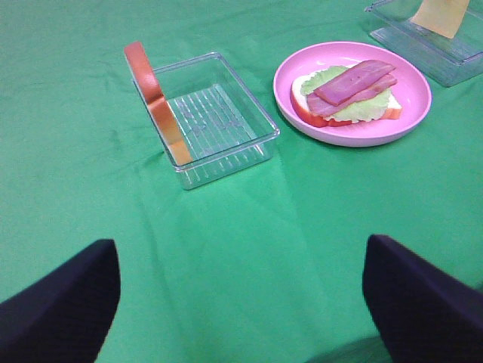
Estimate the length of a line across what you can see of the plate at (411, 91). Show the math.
Real size ≈ 20.7 cm
Opposite edges: (275, 94), (431, 94)
Size in pixels = 431 − 275 = 156 px
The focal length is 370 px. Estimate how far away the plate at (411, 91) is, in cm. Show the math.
Distance from the camera = focal length × real size / size in pixels = 370 × 20.7 / 156 = 49.1 cm
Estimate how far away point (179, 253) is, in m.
0.392
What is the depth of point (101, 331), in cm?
10.6
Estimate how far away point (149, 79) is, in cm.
37.9
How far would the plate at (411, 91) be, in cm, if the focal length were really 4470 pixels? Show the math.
Distance from the camera = focal length × real size / size in pixels = 4470 × 20.7 / 156 = 593.1 cm
